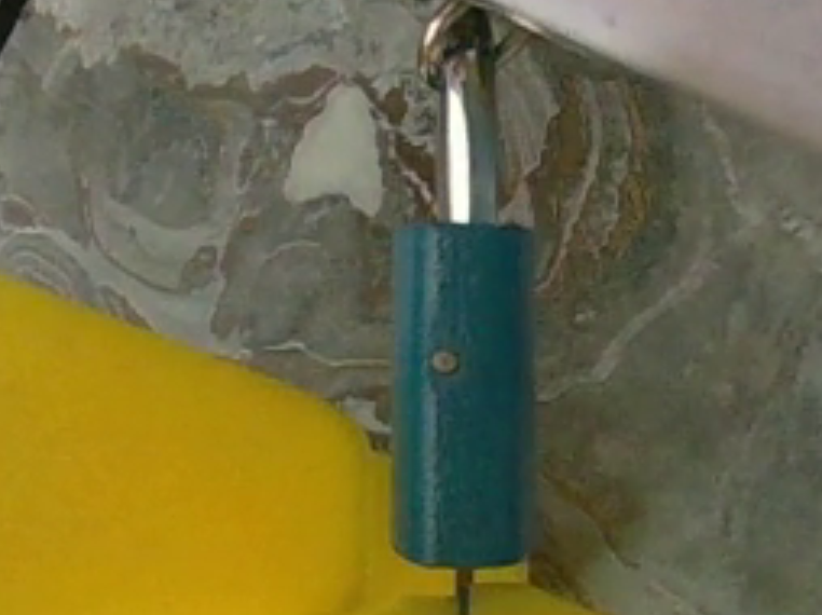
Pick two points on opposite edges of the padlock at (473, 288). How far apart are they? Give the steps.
Real span ≈ 1.0 cm
Edges: (396, 288), (532, 288)
Span in pixels = 532 - 396 = 136 px
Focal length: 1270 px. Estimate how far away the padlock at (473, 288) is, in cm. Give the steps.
Distance = focal length · real span / span in pixels = 1270 · 1.0 / 136 = 9.3 cm
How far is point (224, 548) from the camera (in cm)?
8.1
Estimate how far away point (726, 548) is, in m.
0.121
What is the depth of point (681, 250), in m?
0.132
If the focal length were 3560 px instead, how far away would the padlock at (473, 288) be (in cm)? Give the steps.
Distance = focal length · real span / span in pixels = 3560 · 1.0 / 136 = 26.2 cm
